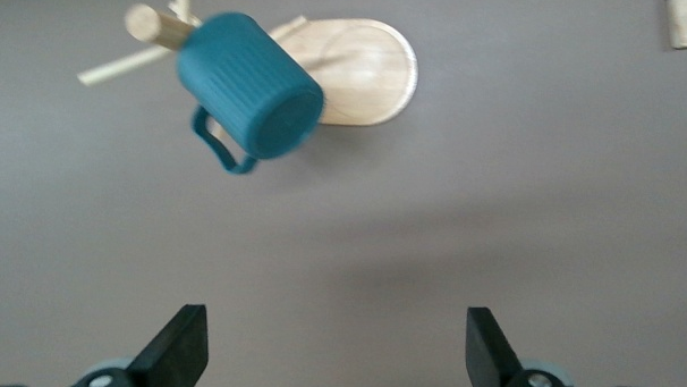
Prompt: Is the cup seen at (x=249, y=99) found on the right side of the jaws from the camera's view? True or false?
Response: false

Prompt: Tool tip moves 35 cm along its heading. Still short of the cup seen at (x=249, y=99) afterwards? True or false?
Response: false

